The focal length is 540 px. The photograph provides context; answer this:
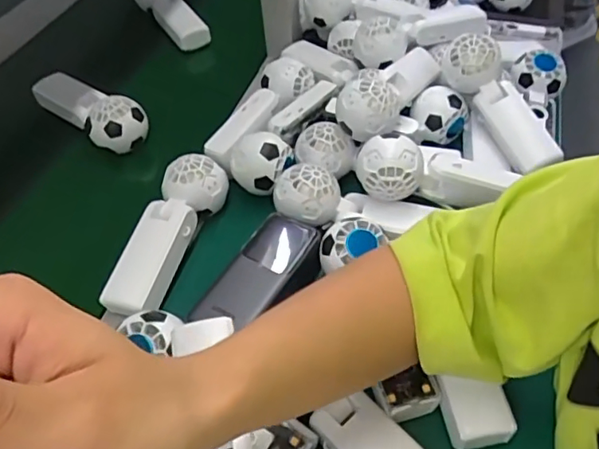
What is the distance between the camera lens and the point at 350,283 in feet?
1.037

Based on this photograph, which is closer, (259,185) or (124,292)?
(124,292)

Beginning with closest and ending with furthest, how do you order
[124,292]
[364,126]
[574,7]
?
1. [124,292]
2. [364,126]
3. [574,7]

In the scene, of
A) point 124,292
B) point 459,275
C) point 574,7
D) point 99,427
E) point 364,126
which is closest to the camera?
point 99,427

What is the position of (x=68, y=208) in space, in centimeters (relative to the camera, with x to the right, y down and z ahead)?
(-27.6, -2.0, 67.2)

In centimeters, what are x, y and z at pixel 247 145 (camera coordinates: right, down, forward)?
(-5.1, -7.8, 53.7)

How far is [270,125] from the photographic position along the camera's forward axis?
57.4 centimetres

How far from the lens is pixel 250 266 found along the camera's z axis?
0.459 meters

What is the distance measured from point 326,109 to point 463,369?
33.9cm

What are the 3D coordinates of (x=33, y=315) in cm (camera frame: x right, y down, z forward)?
(-7.8, 2.7, 16.7)

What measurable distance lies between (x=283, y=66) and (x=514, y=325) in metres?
0.409

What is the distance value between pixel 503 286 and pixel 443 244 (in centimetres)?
5.3

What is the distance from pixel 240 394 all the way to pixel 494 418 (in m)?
0.242

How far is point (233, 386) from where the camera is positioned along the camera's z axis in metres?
0.215

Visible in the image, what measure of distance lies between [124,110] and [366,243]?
12.72 inches

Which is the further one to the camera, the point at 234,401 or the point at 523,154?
the point at 523,154

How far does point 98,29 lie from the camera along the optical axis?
81.1 centimetres

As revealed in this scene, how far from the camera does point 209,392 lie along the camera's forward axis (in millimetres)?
203

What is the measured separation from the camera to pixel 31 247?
0.685 meters

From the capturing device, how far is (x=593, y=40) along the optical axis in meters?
1.904

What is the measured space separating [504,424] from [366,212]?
220mm

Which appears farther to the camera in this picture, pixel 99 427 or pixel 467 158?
pixel 467 158

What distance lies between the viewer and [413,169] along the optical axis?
48.4 cm
